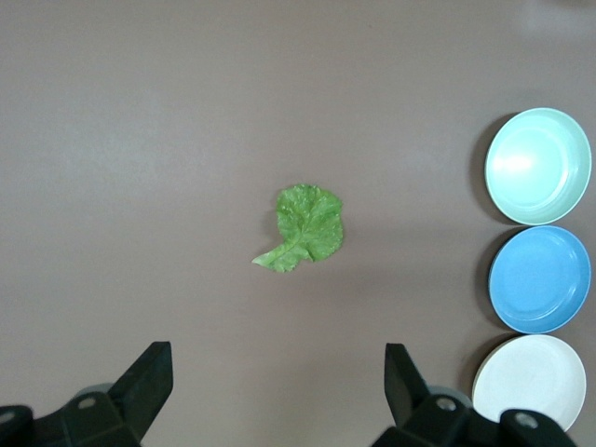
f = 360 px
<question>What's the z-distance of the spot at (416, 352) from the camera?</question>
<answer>25.6 inches</answer>
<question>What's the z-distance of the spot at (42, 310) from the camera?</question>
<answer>22.1 inches</answer>
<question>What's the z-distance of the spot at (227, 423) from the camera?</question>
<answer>24.4 inches</answer>
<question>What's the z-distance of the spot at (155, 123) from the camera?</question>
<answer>21.8 inches</answer>
